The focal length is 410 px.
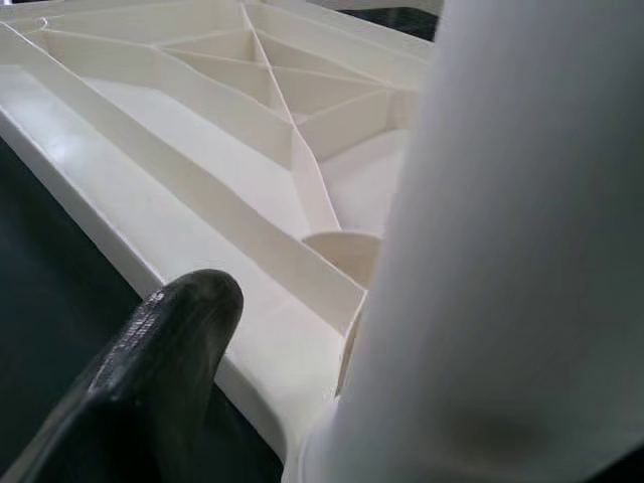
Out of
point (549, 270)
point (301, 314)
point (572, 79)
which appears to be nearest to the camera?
point (572, 79)

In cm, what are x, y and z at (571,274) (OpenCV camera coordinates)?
(4.2, 0.6, 6.8)

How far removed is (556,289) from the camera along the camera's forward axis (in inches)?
2.75

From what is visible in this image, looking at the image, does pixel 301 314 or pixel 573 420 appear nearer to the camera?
pixel 573 420

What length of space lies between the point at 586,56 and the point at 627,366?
5.4cm

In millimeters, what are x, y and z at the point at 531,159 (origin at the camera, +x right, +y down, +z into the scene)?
(33, -12, 63)

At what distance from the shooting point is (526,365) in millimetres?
77

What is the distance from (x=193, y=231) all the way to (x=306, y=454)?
9.1 cm

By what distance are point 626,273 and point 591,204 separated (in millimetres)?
13

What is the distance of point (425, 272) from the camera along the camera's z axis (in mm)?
69

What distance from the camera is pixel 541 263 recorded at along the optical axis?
69 mm

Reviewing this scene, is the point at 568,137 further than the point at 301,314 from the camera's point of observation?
No

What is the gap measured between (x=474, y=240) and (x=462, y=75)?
25mm

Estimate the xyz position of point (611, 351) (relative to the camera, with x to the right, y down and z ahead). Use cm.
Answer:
(5.1, 2.0, 7.1)

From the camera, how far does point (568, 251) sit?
0.07 meters

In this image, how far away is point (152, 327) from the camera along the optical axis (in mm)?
69

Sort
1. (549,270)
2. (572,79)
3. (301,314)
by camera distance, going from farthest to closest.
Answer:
(301,314)
(549,270)
(572,79)

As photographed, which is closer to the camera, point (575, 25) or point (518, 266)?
point (575, 25)

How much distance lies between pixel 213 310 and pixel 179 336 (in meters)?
0.02

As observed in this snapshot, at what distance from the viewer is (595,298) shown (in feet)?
0.22

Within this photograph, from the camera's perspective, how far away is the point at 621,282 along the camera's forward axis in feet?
0.22

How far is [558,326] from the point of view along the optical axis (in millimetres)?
72
